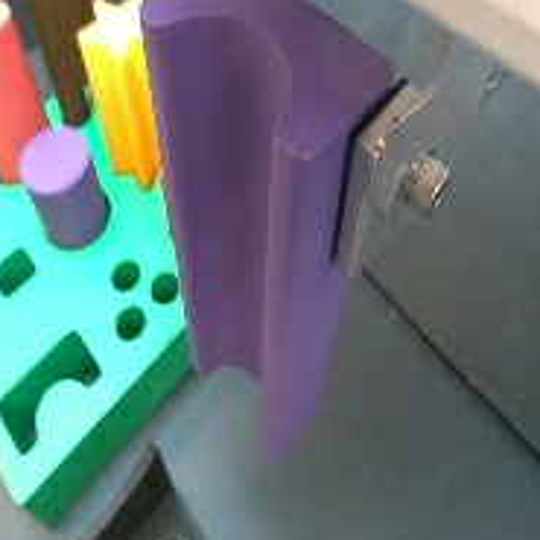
What is the Euclidean distance between the spot at (74, 13) and the spot at (462, 272)? [cm] I get 34.2 cm.
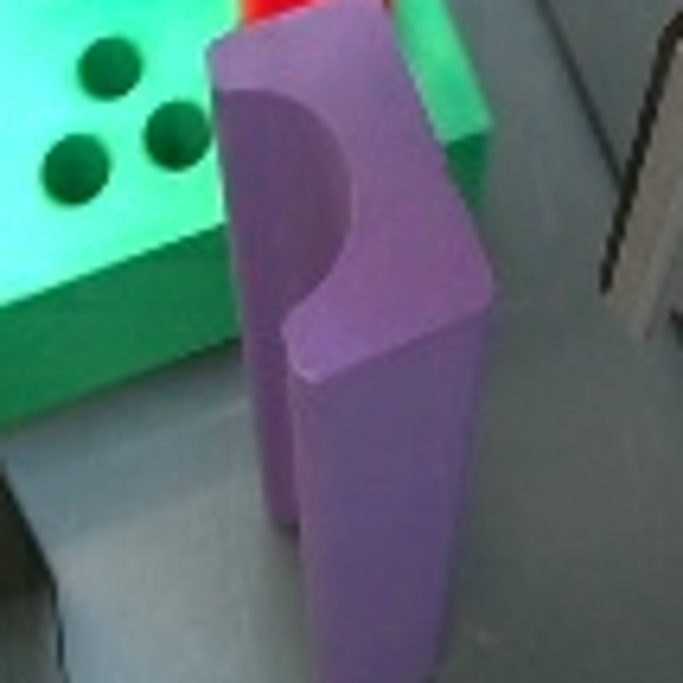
What is the Euclidean distance between the spot at (201, 456) and the spot at (360, 335)? [cm] I get 16.7 cm.
